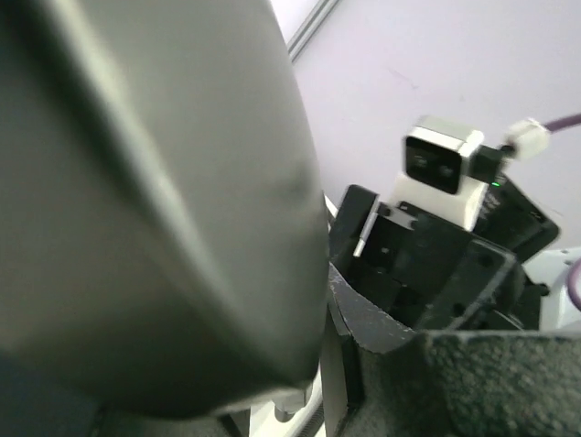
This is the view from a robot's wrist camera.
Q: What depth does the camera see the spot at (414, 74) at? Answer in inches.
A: 29.6
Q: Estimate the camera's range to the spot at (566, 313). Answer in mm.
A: 306
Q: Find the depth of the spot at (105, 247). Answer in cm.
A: 4.5
